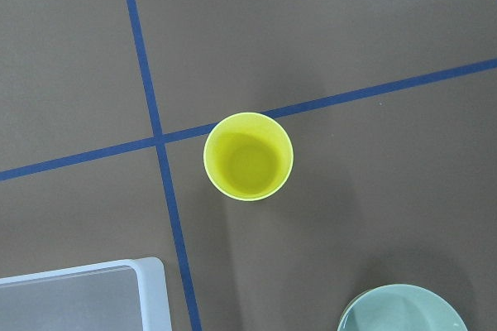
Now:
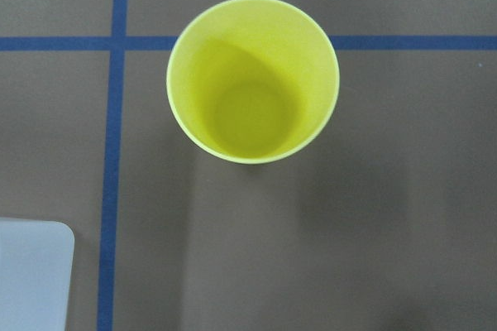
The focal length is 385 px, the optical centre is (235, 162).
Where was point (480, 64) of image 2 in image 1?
[380, 103]
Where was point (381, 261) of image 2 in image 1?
[348, 235]
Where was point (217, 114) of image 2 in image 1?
[230, 170]
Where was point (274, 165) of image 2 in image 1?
[272, 193]
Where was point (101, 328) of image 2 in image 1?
[191, 315]
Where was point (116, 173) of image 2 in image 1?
[177, 219]
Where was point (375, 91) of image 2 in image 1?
[321, 134]
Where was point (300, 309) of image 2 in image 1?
[307, 275]
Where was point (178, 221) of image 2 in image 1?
[222, 240]
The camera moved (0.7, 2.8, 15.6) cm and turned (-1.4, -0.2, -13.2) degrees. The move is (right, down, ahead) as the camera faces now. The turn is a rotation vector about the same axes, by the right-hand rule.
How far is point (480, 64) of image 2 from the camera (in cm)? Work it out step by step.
Same point in image 1: (380, 103)
Lens distortion: small
Corrected for the turn = (380, 103) rotated by (1.4, 0.2, 13.2) degrees = (393, 128)
Parallax in x = 393 - 480 = -87 px
Pixels from centre = 393 - 235 = 158 px
Depth = (focal length × move right - pixels from centre × move ahead) / parallax = (385 × 0.7 - 158 × 15.6) / (-87) = (269.5 - 2464.8) / (-87) = -2195.3 / (-87) = 25.2 cm
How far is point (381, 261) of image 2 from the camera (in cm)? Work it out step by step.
Same point in image 1: (348, 235)
Lens distortion: small
Corrected for the turn = (348, 235) rotated by (1.4, 0.2, 13.2) degrees = (330, 249)
Parallax in x = 330 - 381 = -51 px
Pixels from centre = 330 - 235 = 95 px
Depth = (focal length × move right - pixels from centre × move ahead) / parallax = (385 × 0.7 - 95 × 15.6) / (-51) = (269.5 - 1482) / (-51) = -1212.5 / (-51) = 23.8 cm
